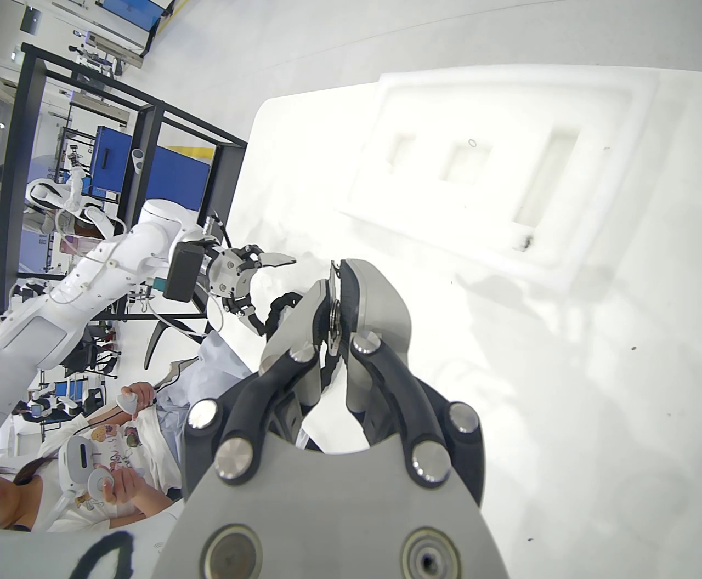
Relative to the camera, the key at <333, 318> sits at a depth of 4.7 inches.
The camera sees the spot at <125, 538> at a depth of 13.0 inches.
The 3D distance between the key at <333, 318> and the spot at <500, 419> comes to 10.9 inches.
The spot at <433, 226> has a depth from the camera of 12.3 inches.
